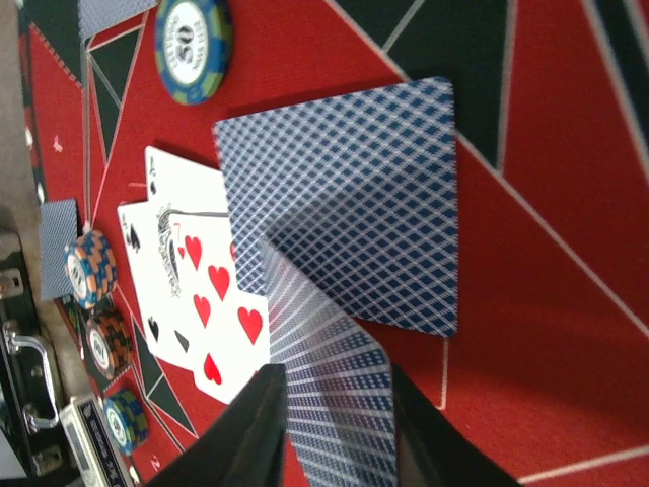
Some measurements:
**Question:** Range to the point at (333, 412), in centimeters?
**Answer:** 10.2 cm

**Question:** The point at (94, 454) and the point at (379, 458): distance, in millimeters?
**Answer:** 316 mm

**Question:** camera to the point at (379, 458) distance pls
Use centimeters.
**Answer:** 8.6 cm

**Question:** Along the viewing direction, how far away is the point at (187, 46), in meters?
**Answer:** 0.135 m

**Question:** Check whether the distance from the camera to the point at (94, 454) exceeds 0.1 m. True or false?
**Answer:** True

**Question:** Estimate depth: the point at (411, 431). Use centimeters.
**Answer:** 6.1 cm

